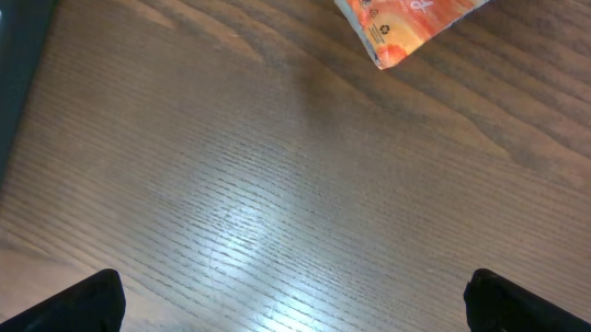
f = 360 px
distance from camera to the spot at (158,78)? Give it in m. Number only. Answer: 0.227
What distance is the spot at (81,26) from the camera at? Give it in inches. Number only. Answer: 8.9
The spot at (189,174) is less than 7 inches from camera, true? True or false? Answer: false
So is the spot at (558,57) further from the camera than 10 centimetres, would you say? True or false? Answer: true
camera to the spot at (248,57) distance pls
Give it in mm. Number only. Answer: 220
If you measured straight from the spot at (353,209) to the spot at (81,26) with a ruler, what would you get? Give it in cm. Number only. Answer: 21.2
